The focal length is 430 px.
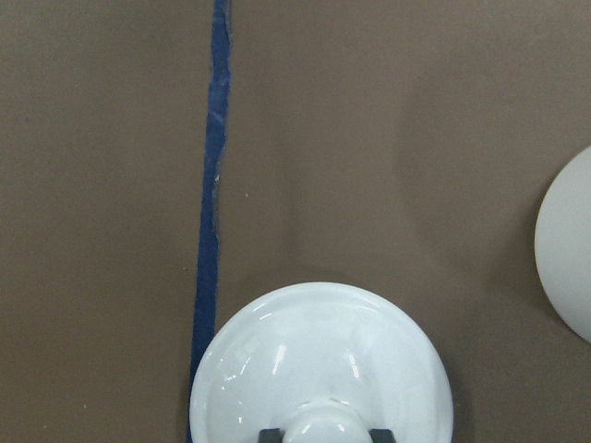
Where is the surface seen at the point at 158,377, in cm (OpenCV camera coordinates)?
(-6.1, 6.9, 19.2)

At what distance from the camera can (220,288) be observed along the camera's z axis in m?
0.19

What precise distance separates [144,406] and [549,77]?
0.764ft

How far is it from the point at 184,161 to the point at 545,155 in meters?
0.16

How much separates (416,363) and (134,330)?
0.404 feet

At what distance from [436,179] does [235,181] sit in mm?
89

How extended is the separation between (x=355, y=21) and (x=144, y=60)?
3.79 inches

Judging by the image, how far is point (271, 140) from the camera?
0.19 meters

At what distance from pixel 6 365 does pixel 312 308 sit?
142 mm

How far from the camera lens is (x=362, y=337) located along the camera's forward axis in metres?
0.17

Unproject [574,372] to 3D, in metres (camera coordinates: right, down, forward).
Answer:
(0.123, 0.066, 0.188)

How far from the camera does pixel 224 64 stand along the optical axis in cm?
19.2

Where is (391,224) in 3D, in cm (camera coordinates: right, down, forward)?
(4.3, 0.1, 19.0)

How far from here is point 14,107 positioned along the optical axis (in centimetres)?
19.4

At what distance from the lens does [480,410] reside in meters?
0.19

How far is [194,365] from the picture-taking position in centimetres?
19.1

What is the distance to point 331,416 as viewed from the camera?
0.510ft

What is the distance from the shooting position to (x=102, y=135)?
193 mm
